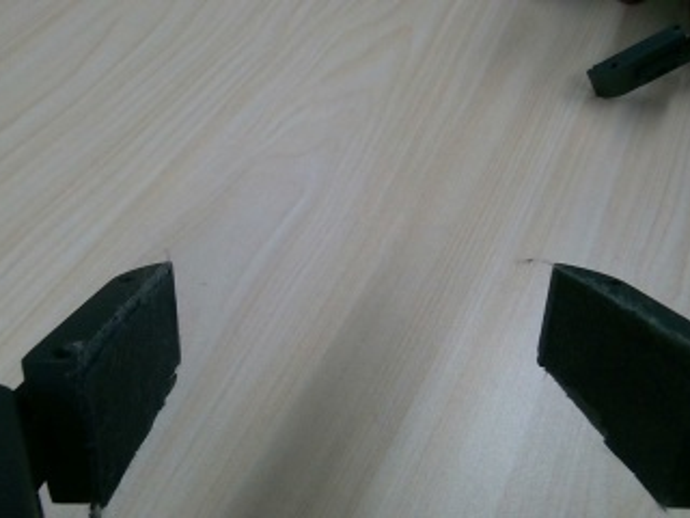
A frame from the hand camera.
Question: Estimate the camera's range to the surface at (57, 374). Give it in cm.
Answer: That's 6.1 cm.

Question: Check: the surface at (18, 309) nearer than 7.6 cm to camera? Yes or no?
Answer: no

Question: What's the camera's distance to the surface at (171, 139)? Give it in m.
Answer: Roughly 0.216 m.

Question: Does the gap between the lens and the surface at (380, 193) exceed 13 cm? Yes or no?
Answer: yes

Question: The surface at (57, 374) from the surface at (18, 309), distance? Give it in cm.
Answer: Somewhere around 14.3 cm.

